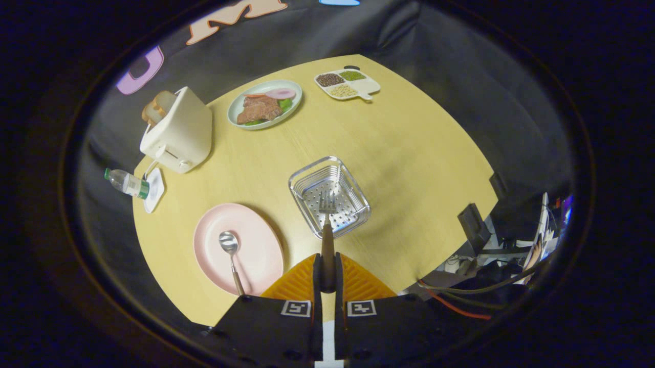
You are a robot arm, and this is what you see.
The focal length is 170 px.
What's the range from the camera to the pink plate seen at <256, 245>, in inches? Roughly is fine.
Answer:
11
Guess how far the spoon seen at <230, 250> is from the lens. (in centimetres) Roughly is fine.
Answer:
26
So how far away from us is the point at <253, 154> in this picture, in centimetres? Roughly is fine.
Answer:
33
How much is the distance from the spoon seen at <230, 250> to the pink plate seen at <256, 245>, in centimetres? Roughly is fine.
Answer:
6
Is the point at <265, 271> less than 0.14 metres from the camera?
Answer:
No
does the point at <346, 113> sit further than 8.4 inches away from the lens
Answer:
Yes
